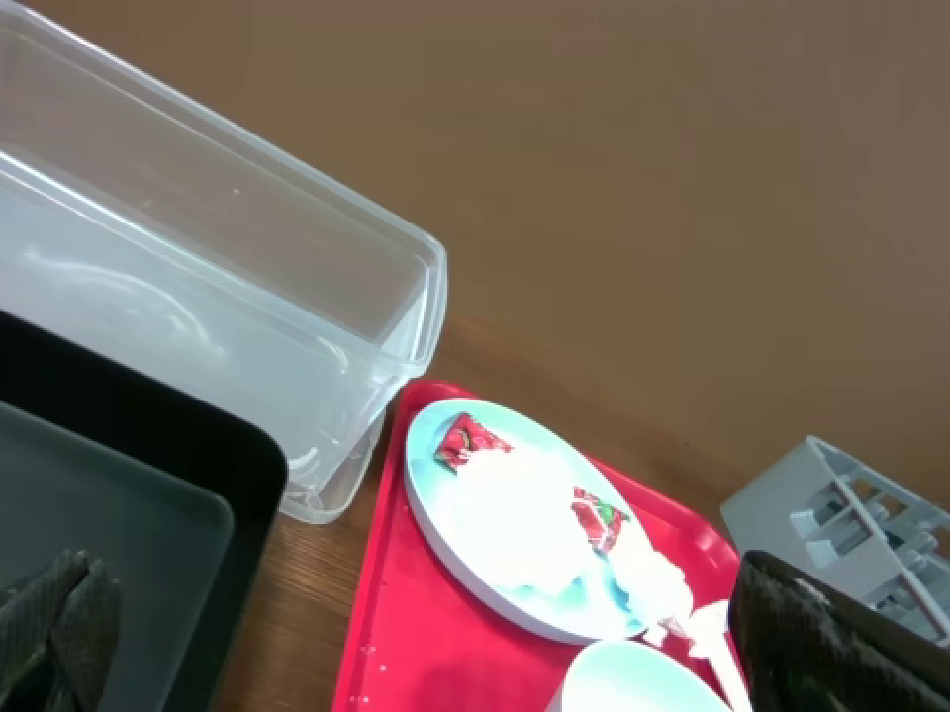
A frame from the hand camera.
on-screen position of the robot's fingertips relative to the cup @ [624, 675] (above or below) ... above
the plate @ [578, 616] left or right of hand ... right
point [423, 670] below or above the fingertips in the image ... below
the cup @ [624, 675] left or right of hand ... right
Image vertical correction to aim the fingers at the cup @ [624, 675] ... down
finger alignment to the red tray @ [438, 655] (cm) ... right by 0.7 / down by 18.3
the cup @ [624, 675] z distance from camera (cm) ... 29.3
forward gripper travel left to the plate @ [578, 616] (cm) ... 18.0
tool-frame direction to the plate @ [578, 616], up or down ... down
